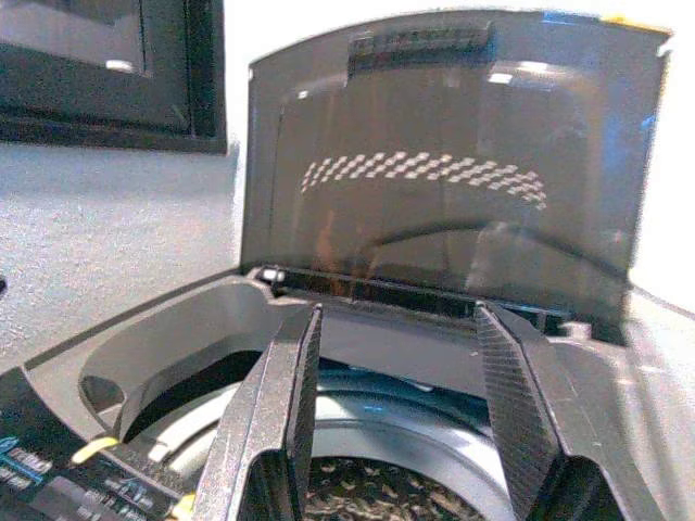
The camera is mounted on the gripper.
What distance is there between the surface at (272, 248) and the surface at (337, 33) (inches)? Round it.
Answer: 10
Is the surface at (442, 441) set back farther from the camera than the surface at (232, 490)?
Answer: yep
I want the depth gap: how far behind the surface at (579, 288) is the surface at (272, 248) (inches)? Round it.
Answer: 6
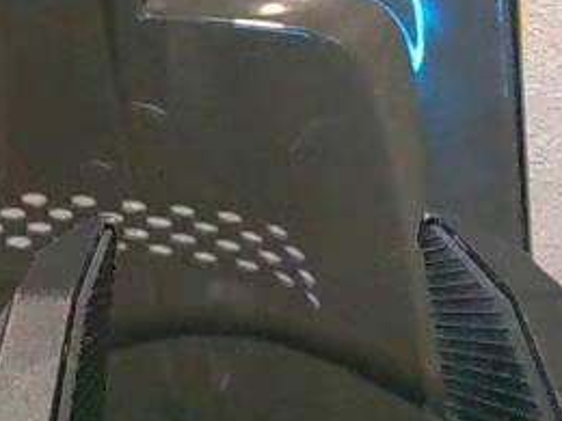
What distance is there between the surface at (452, 147) and the surface at (247, 188) (inches)? Round it.
Answer: 3
Is the surface at (366, 413) set back farther from the camera than the surface at (35, 322)?
Answer: yep
I want the depth gap: how far behind the surface at (478, 238) is the surface at (459, 65) (inches)? Round it.
Answer: 9
